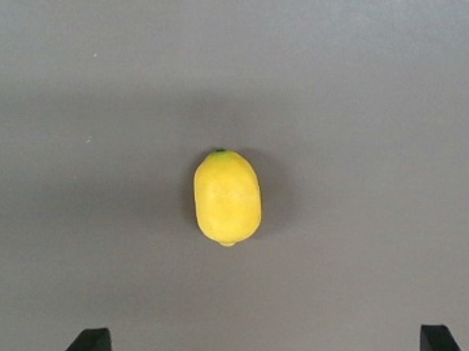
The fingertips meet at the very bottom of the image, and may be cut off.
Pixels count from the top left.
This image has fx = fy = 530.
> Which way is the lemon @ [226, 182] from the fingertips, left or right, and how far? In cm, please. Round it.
5 cm to the left
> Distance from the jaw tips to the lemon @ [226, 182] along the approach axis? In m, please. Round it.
0.30 m
